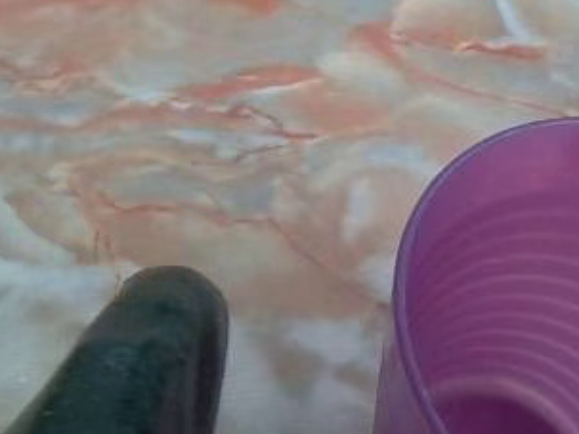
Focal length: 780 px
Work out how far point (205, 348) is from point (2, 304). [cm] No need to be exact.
12 cm

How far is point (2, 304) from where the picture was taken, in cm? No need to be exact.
19 cm

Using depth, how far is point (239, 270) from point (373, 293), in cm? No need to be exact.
3 cm

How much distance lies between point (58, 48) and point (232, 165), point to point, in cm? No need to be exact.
7 cm

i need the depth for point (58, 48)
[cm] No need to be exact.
24 cm

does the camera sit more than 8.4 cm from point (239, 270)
yes

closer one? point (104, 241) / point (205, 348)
point (205, 348)

